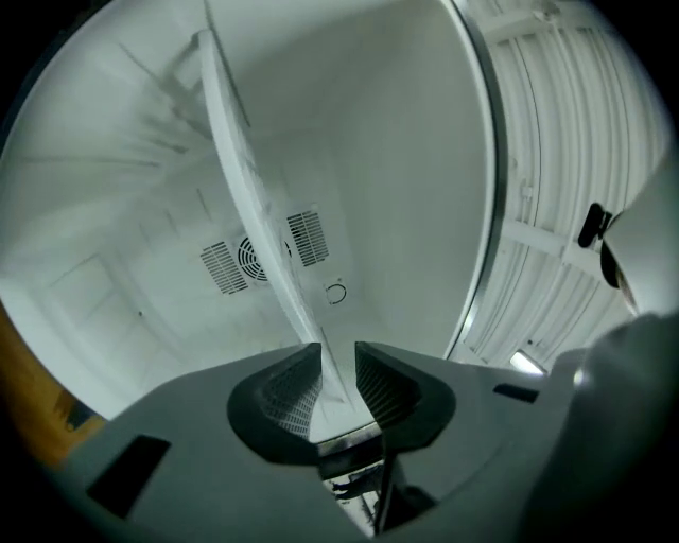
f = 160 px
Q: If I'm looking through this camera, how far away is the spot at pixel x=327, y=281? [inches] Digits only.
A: 11.6
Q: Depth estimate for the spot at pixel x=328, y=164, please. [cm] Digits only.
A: 20.9
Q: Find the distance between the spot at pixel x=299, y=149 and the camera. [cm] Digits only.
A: 18.7
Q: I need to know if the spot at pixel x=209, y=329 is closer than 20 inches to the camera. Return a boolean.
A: true
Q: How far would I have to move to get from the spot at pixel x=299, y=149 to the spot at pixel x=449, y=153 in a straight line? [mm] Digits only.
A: 194
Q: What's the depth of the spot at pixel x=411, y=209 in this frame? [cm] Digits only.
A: 12.1
